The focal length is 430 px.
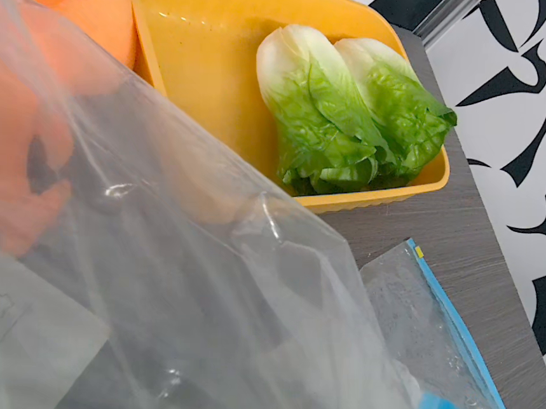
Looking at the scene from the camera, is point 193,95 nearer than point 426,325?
Yes

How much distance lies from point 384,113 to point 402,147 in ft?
0.134

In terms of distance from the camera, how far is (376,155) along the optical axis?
1.394 feet

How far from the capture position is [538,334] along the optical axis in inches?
25.57

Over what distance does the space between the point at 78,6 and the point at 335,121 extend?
209mm

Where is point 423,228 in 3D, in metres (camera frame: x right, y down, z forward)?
(0.209, 0.032, 0.559)

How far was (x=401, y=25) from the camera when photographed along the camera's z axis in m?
0.795

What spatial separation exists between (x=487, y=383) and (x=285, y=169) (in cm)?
35.3

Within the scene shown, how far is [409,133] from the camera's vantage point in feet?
1.473

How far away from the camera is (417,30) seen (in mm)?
812

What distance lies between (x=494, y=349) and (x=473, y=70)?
46.6 cm

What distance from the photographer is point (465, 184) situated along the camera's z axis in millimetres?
664

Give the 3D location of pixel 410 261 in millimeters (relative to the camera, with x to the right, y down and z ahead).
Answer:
(176, 68, 514)

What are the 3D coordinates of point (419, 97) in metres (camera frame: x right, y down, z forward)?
(0.164, -0.110, 0.458)

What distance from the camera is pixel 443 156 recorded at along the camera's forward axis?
1.683 feet

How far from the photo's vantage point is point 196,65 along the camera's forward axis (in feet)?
1.506

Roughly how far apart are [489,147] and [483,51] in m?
0.156

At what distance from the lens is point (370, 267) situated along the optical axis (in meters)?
0.465

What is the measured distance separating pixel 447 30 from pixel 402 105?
0.432 metres
